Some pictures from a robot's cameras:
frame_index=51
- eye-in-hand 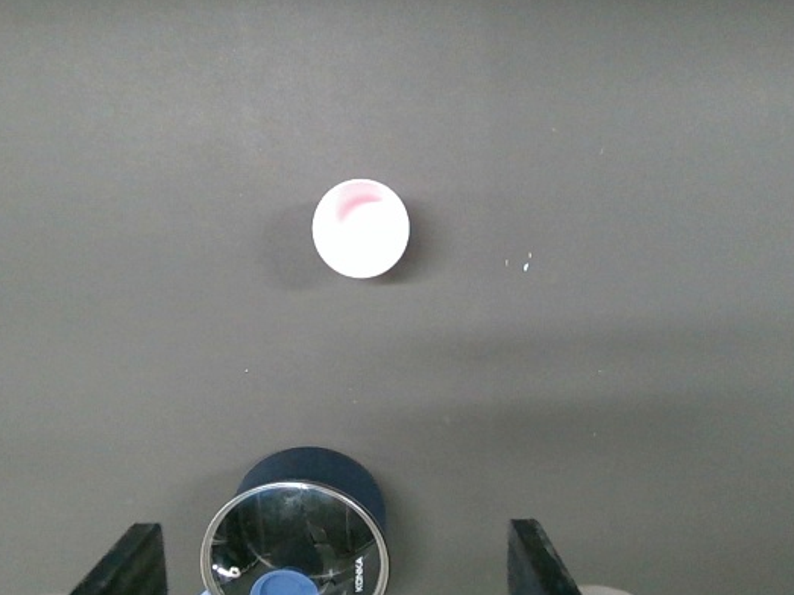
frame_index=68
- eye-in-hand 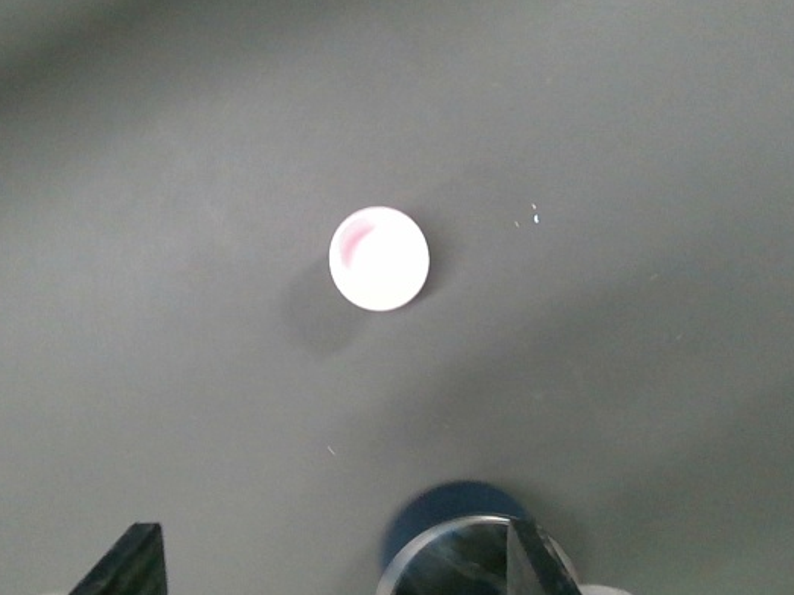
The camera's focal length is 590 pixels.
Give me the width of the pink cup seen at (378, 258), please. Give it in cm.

7.7 cm

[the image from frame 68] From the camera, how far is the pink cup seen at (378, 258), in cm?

49.4 cm

